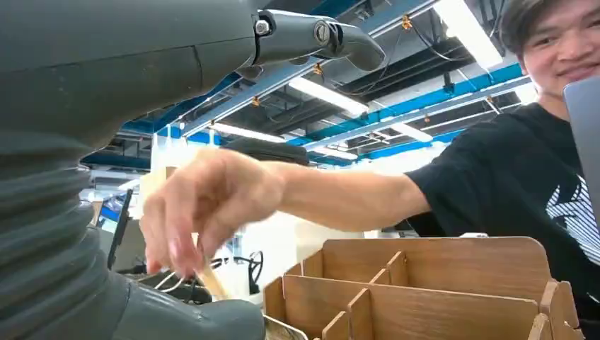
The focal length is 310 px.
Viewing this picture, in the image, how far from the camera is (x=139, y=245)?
1340 mm

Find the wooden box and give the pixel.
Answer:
(424, 290)

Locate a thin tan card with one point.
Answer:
(210,282)

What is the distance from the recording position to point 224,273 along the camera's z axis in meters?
0.584

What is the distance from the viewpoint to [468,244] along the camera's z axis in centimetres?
21.3

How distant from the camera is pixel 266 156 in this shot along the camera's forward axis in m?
0.684
